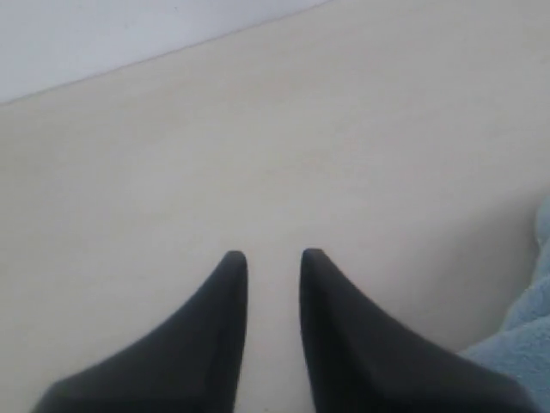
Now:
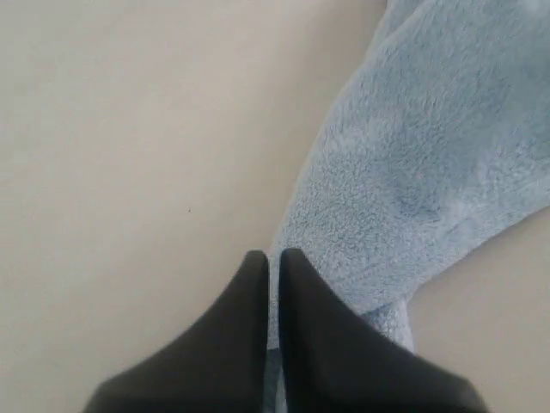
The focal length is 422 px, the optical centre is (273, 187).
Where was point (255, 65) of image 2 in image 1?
[377, 263]
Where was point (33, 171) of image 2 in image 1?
[130, 304]
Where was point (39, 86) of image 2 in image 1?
[162, 217]
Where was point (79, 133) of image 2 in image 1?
[184, 278]
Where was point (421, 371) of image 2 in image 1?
on the gripper
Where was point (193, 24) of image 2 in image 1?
[323, 200]
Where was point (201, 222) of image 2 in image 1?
out of view
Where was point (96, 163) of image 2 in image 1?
hidden
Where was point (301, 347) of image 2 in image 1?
on the gripper
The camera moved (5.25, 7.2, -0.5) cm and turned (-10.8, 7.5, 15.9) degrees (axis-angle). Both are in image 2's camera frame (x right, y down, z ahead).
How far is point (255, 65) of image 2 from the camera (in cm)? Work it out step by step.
Match in image 1: (377, 263)
Lens distortion: small
Corrected for the turn = (377, 263) rotated by (10.8, -7.5, -15.9) degrees = (325, 160)
Parallax in y = 160 − 65 = 95 px
Pixels from centre = 160 − 187 = -27 px
Depth = (focal length × move down − pixels from centre × move ahead) / parallax = (422 × 7.2 − (-27) × (-0.5)) / 95 = (3038.4 − 13.5) / 95 = 3024.9 / 95 = 31.8 cm
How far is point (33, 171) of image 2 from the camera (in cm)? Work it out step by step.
Match in image 1: (130, 304)
Lens distortion: small
Corrected for the turn = (130, 304) rotated by (10.8, -7.5, -15.9) degrees = (101, 268)
Parallax in y = 268 − 171 = 97 px
Pixels from centre = 268 − 187 = 81 px
Depth = (focal length × move down − pixels from centre × move ahead) / parallax = (422 × 7.2 − 81 × (-0.5)) / 97 = (3038.4 − (-40.5)) / 97 = 3078.9 / 97 = 31.7 cm
